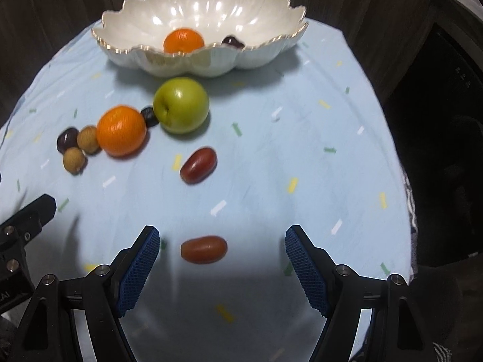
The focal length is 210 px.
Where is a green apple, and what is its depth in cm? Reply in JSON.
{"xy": [181, 105], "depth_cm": 15.3}
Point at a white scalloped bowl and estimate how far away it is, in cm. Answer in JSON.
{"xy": [125, 53], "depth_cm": 16.0}
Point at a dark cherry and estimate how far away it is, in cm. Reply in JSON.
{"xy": [232, 42], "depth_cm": 21.3}
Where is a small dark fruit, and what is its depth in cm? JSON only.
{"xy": [150, 116], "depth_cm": 18.0}
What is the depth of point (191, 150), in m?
0.174
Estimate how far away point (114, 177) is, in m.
0.162
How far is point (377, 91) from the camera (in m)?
0.578
